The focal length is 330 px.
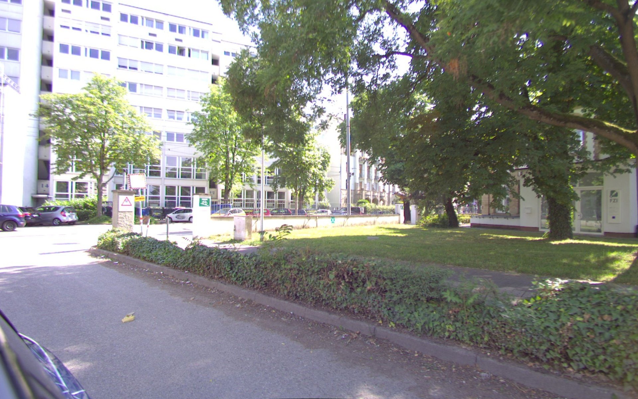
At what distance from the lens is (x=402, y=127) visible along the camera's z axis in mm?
14588

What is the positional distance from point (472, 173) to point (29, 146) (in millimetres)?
42154

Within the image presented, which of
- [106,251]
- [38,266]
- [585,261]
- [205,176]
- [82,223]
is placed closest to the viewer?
[585,261]

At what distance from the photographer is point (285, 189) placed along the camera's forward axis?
50.7 metres

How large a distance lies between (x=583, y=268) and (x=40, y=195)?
46.5m

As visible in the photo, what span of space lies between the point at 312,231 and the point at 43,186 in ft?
116

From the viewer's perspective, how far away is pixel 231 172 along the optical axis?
37625 mm

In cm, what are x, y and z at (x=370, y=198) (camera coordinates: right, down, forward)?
(1203, -7, 7042)

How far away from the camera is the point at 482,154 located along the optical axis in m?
13.1

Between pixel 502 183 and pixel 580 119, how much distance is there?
371 centimetres

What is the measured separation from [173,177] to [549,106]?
153 ft

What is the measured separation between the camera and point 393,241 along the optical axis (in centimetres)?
1259

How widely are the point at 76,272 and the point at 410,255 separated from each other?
7.70 m

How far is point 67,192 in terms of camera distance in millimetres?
40227

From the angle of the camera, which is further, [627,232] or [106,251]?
[627,232]

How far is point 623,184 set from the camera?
15836 millimetres

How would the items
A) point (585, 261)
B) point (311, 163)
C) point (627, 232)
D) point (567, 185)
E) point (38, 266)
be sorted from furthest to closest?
1. point (311, 163)
2. point (627, 232)
3. point (567, 185)
4. point (38, 266)
5. point (585, 261)

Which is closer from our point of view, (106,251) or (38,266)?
(38,266)

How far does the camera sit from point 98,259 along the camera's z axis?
873 centimetres

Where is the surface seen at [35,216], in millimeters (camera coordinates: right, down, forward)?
(-16602, 1051, 19775)

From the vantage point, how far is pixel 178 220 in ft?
110

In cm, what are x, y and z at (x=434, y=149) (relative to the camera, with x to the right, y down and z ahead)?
(404, -160, 1115)

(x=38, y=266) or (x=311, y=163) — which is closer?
(x=38, y=266)
